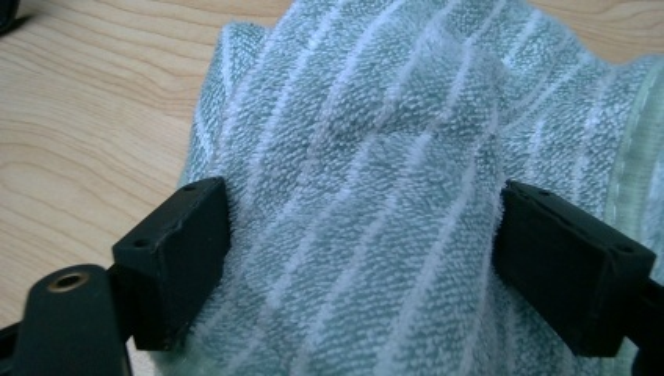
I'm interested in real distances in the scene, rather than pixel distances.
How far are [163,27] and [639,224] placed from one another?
190mm

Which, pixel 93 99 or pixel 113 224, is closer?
pixel 113 224

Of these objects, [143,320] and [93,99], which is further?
[93,99]

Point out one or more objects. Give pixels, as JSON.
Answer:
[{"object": "crumpled grey-blue striped towel", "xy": [376, 118]}]

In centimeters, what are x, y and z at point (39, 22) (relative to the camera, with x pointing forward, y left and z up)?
(16.4, 14.1, 8.0)

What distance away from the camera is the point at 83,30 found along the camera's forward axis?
0.160 m

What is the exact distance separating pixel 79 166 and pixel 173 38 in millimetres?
68

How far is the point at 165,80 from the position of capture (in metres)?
0.142

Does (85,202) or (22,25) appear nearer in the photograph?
(85,202)

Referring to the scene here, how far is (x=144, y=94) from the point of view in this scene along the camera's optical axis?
0.140 metres

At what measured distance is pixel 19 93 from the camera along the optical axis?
147mm

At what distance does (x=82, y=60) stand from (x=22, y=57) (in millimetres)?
31

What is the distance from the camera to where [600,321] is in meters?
0.063

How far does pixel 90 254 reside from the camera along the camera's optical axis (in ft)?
0.374

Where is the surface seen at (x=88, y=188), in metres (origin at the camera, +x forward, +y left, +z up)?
(0.124, 0.089, 0.000)

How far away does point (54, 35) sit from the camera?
0.524 feet

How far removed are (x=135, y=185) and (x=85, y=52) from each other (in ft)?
0.260

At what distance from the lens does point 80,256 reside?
0.374 feet
